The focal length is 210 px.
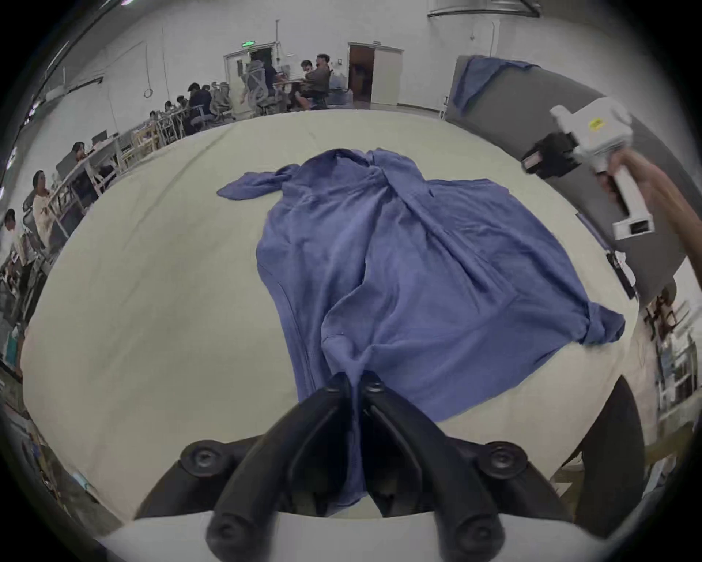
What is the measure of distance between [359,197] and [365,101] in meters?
7.47

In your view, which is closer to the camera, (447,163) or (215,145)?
(447,163)

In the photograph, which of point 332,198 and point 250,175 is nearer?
point 332,198

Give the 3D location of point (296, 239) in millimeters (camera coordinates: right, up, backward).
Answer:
(-61, 47, -224)

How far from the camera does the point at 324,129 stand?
54.0 centimetres

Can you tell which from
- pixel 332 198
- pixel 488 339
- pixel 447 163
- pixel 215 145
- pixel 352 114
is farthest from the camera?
pixel 352 114

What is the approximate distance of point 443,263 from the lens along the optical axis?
0.22 metres

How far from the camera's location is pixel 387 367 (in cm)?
15.3

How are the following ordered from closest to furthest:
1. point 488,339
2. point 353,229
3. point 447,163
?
point 488,339 → point 353,229 → point 447,163

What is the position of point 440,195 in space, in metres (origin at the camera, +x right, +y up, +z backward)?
(0.141, 0.136, -0.293)

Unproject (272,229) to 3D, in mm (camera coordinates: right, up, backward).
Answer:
(-95, 63, -235)

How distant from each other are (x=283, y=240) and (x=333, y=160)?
0.739ft

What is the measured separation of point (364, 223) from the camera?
23.8cm

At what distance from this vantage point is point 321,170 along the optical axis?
12.82 inches

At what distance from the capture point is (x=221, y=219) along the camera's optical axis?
251mm

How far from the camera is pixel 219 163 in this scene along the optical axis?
1.255ft

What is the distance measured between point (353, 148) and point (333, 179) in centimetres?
18.4

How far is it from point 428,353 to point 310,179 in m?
0.30

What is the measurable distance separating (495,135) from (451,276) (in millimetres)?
1072

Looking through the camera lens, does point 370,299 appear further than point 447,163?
No

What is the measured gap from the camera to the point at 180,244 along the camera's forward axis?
22.1cm

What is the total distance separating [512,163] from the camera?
0.58 meters
